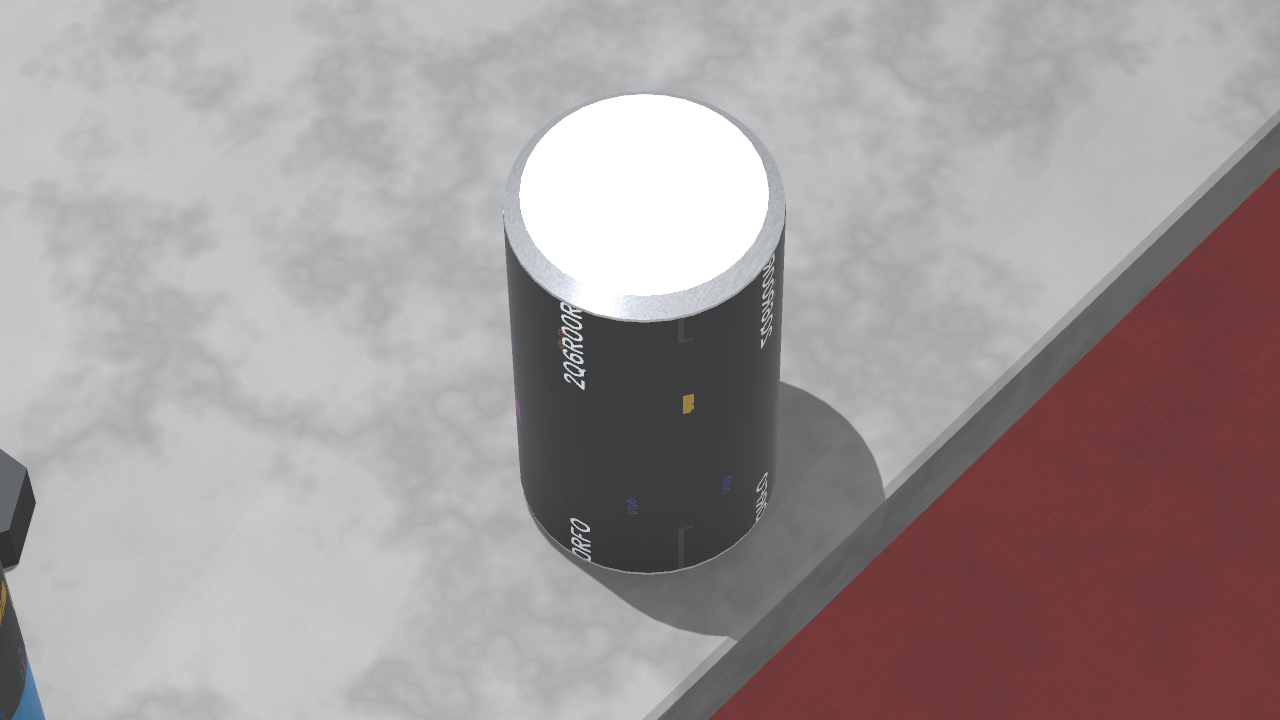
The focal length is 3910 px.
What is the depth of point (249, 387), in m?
1.025
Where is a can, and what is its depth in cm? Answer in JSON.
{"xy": [646, 328], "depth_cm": 89.5}
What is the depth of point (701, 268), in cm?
89.5
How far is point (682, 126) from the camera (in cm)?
91.8
